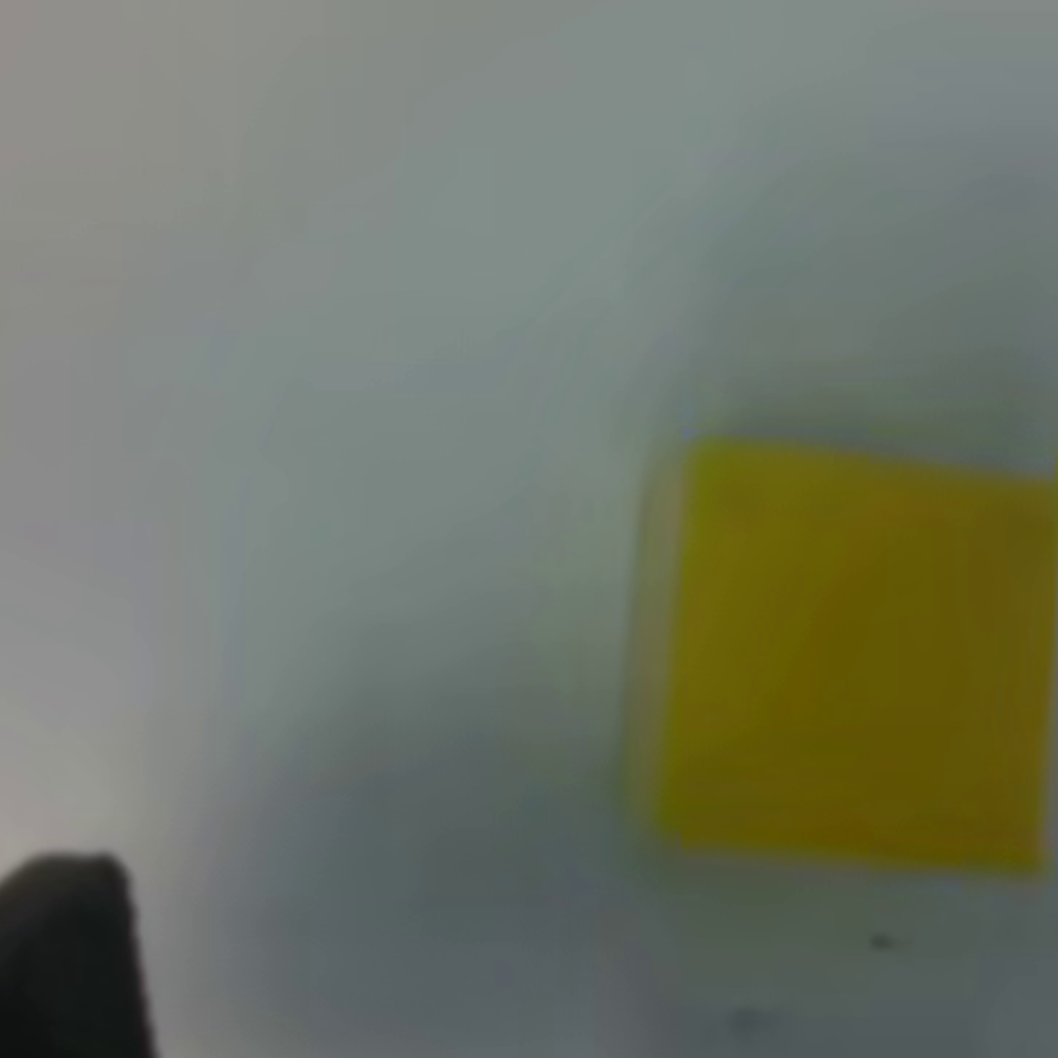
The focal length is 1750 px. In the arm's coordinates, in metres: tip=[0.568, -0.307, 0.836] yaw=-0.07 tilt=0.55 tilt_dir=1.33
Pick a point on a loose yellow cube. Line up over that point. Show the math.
Loose yellow cube: at (852, 651)
Where the gripper would land: (645, 859)
Error right in the picture ≈ 0.018 m
Error up in the picture ≈ 0.021 m
Picture right, in the arm's axes = (cos(yaw), sin(yaw)) = (cos(-0.07), sin(-0.07)) = (0.998, -0.070)
Picture up, in the arm's axes = (-sin(yaw), cos(yaw)) = (0.070, 0.998)
Move = error right × picture right + error up × picture up = 0.018 × (0.998, -0.070) + 0.021 × (0.070, 0.998) = (0.019, 0.020) m
Target = tip + move = (0.568, -0.307) + (0.019, 0.020) = (0.587, -0.287) m
Distance to move = √(0.019² + 0.020²) = 0.028 m
Already lined up (within 0.02 m)? 0.028 ≥ 0.02, so no
